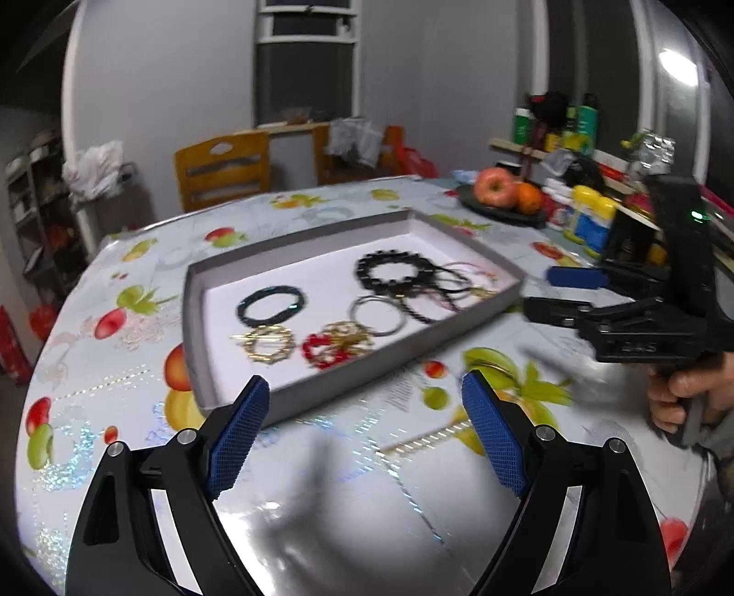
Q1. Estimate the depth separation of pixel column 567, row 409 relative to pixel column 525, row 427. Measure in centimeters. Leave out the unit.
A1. 8.9

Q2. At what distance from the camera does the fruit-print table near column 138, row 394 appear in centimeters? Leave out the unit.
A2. 16.2

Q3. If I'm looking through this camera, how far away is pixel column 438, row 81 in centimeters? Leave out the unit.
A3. 108.0

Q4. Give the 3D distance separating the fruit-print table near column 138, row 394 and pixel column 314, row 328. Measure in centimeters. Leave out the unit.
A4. 16.4

